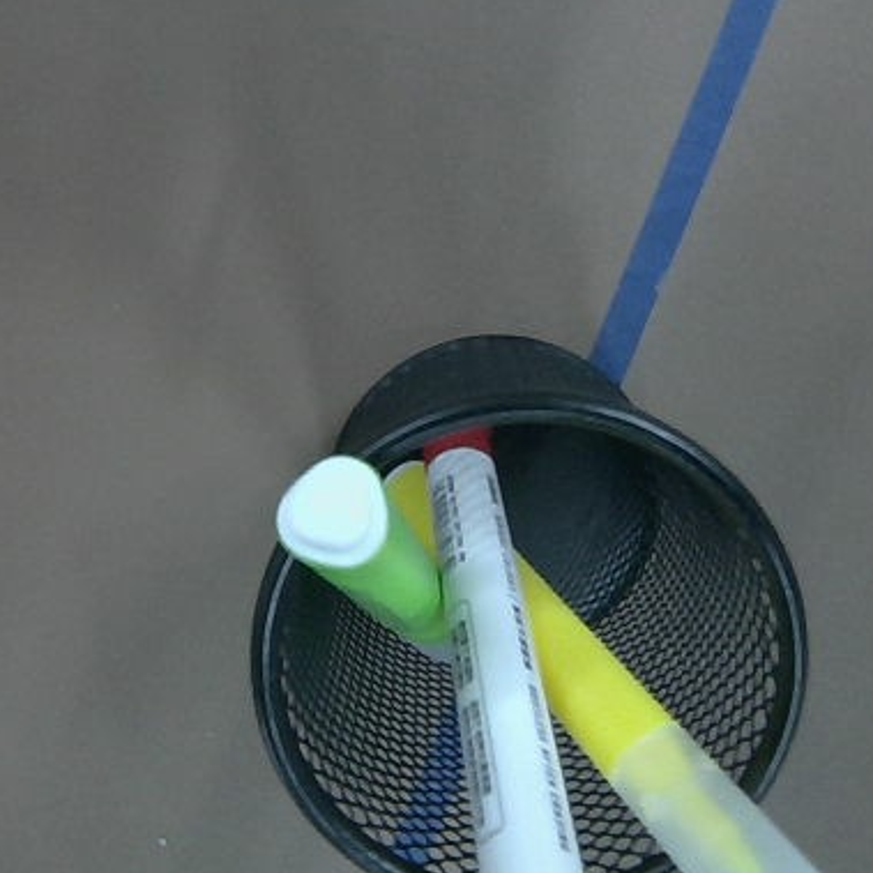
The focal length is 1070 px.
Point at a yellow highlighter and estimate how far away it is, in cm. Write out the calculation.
Pixel: (708, 825)
Opposite edges: (616, 788), (680, 728)
Apparent size = √((680 − 616)² + (788 − 728)²) = 88 px
Physical size ≈ 1.4 cm
Distance from the camera = focal length × physical size / apparent size = 1070 × 1.4 / 88 = 17.0 cm
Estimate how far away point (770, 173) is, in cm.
25.4
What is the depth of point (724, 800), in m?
0.158
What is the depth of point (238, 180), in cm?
25.5
